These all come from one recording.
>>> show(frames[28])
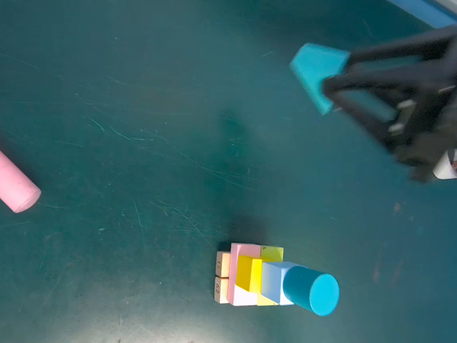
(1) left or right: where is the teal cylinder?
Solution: Right
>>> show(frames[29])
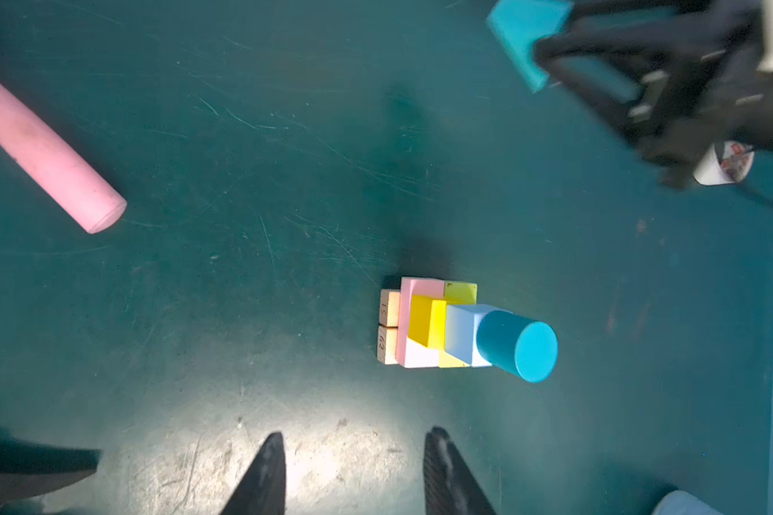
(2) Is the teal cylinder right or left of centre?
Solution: Right
